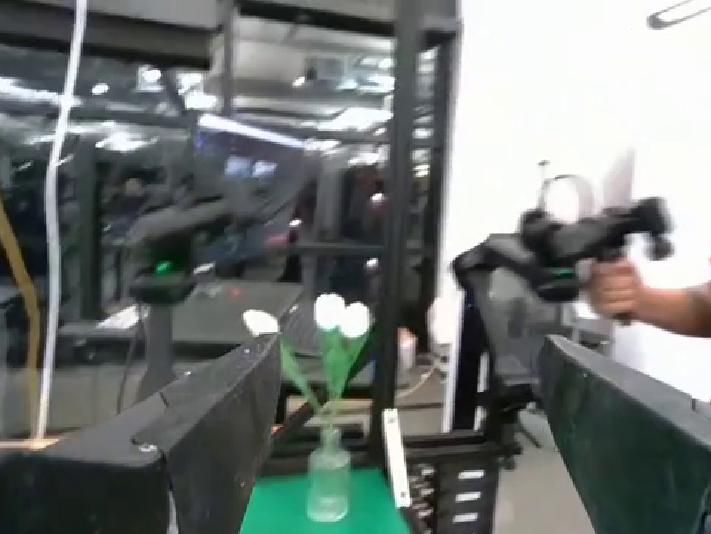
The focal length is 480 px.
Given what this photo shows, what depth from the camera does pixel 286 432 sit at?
78.9 cm

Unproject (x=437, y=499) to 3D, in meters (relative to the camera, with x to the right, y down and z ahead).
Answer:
(0.146, 0.409, 0.836)

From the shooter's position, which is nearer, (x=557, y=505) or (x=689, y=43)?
(x=557, y=505)

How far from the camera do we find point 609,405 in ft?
0.260

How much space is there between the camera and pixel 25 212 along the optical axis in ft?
10.284

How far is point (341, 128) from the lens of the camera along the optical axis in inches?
144.57

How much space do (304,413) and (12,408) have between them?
2.266 m

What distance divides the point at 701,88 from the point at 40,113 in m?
3.965

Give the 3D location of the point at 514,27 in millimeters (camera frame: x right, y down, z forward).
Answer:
(1095, -1642, 3258)

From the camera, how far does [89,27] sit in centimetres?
289.0

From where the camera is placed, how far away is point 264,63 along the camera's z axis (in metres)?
3.418

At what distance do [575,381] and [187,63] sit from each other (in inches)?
141.66

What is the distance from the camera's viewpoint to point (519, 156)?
3.456 meters

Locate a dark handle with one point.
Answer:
[588, 245]

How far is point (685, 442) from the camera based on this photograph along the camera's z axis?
0.062 m

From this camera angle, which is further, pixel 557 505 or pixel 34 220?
pixel 34 220

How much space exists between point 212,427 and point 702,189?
3.410 meters

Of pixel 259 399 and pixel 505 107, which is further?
pixel 505 107
